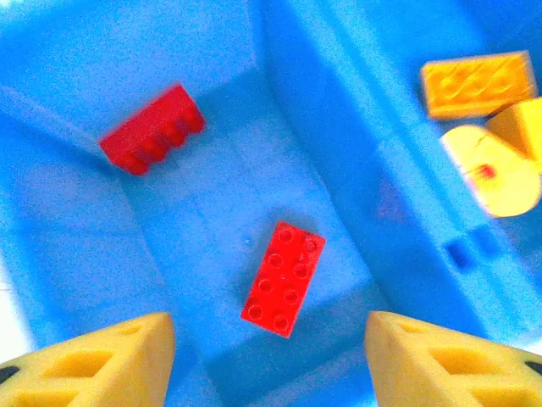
**If rows were numbered upward starting from the bottom edge, which of the red lego seen at 273,303 or the yellow-orange lego seen at 480,85 would be in a higher-numbered row?**
the yellow-orange lego

**Which half, bottom or top, does the yellow-orange lego seen at 480,85 occupy after the frame is given a three-quarter turn anticlockwise?**
bottom

**Using column numbers that increase to the right, is the column of the yellow-orange lego seen at 480,85 the bigger number compared with the red lego seen at 273,303?**
yes

